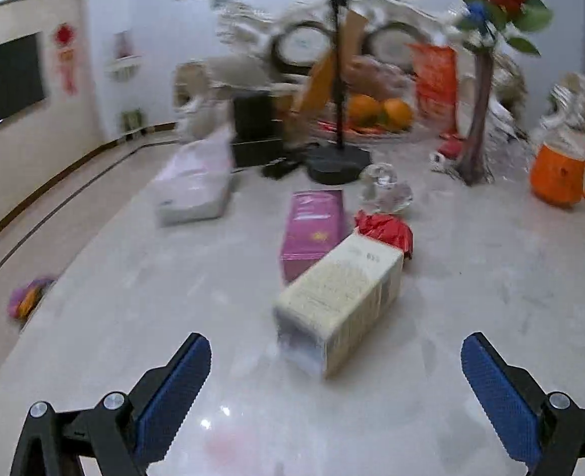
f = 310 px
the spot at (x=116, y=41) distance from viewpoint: 2361 mm
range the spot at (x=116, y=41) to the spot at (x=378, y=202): 3492 mm
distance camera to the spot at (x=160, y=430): 67 mm
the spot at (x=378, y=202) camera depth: 322 mm
